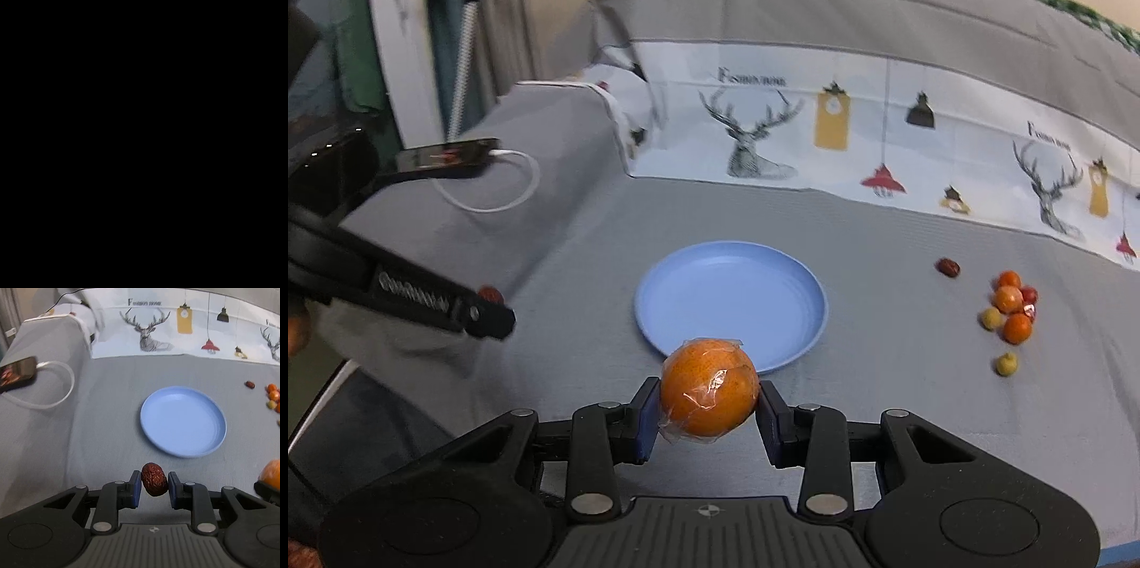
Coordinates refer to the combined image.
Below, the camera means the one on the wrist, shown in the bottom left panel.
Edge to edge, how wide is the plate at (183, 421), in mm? Around 198mm, I'd say.
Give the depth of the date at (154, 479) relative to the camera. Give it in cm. 13.6cm or so.
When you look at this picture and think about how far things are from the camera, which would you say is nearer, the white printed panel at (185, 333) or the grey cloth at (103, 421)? The grey cloth is closest.
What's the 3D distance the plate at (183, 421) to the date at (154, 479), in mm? It's about 286mm.
